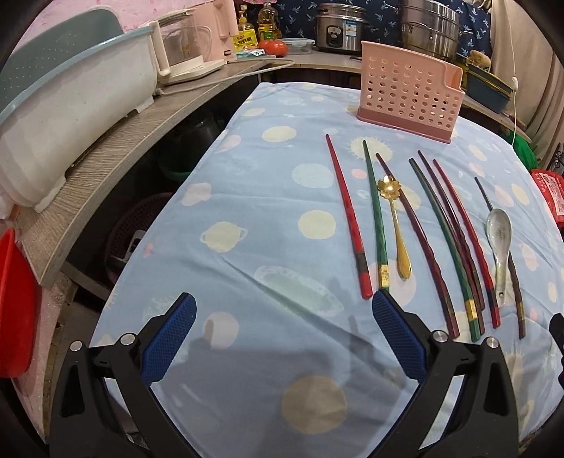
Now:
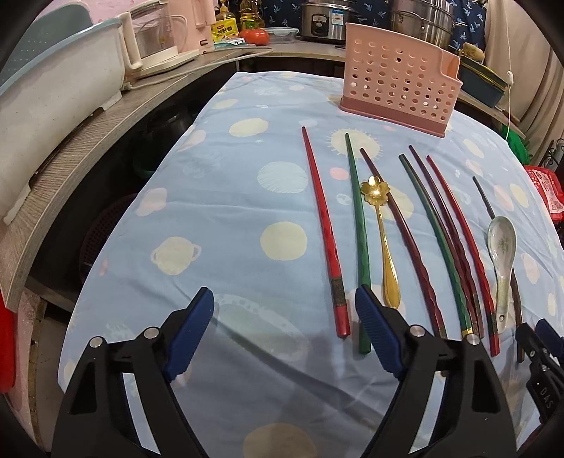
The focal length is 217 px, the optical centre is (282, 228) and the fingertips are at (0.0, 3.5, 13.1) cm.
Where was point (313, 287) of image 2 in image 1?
[341, 259]
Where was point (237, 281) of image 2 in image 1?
[279, 256]
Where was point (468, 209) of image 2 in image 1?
[469, 204]
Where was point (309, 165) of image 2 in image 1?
[334, 166]
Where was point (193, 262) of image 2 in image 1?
[240, 242]
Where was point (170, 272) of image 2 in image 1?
[219, 250]
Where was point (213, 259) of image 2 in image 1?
[258, 239]
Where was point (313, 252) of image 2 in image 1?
[341, 233]
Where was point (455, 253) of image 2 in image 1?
[457, 238]
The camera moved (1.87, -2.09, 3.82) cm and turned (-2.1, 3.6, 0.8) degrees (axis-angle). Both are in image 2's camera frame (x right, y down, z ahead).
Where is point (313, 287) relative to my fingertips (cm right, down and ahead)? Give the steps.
Match in image 1: (341, 259)
Lens distortion: small
With the camera's turn undone = (341, 259) rotated by (2.1, -3.6, -0.8) degrees = (327, 250)
Disparity in y = 250 - 287 = -37 px
Pixels from centre = 250 - 228 = 22 px
Depth = (focal length × move down - pixels from centre × move ahead) / disparity = (217 × (-2.09) - 22 × 3.82) / (-37) = (-453.53 - 84.04) / (-37) = -537.57 / (-37) = 14.5 cm
Right of the camera ≈ 2.1 cm
Down from the camera ≈ 4.1 cm
Offset = (right, down, depth) - fingertips = (2.1, 4.1, 14.5) - (0.0, 3.5, 13.1) = (2.1, 0.6, 1.4) cm
Between the fingers? maybe
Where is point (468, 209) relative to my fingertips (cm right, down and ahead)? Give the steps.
Match in image 1: (469, 204)
Lens distortion: too large to triangulate
Depth ≈ 17.5 cm
Right of the camera ≈ 20.8 cm
Down from the camera ≈ -2.1 cm
Offset = (right, down, depth) - fingertips = (20.8, -2.1, 17.5) - (0.0, 3.5, 13.1) = (20.8, -5.6, 4.4) cm
Between the fingers? no
